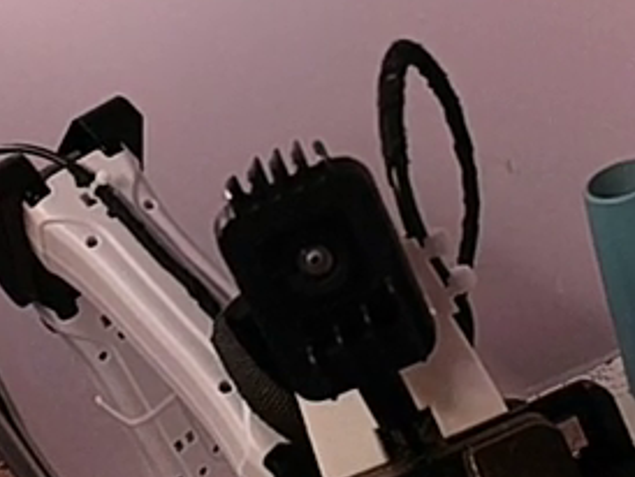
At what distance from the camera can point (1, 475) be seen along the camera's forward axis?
0.967 m

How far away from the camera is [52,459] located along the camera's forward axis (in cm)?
81.9

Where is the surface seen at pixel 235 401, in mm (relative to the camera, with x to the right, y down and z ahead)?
(-36, 69, 332)

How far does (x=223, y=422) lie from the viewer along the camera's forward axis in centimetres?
33.6

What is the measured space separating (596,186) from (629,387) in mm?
192

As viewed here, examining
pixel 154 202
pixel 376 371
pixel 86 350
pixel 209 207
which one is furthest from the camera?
pixel 209 207

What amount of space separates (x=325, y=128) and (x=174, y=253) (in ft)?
1.178

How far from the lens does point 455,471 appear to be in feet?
0.573

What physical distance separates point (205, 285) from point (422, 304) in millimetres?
208

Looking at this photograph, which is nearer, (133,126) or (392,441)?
(392,441)

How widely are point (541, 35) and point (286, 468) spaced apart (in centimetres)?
52.0

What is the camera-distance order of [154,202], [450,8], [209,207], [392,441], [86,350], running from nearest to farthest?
[392,441]
[154,202]
[86,350]
[450,8]
[209,207]

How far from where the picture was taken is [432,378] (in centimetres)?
19.9

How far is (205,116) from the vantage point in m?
0.700

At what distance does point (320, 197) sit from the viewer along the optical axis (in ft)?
0.538

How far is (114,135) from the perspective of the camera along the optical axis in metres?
0.397

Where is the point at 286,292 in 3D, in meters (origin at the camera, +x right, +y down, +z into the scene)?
(-0.007, 0.012, 0.170)

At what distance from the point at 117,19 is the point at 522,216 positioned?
0.421 m

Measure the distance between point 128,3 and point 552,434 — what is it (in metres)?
0.594

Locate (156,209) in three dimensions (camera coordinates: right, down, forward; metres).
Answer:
(-0.080, -0.013, 0.388)

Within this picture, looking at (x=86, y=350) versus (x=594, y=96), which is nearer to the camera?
(x=86, y=350)

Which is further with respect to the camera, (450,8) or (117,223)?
(450,8)

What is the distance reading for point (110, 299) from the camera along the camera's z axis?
14.30 inches
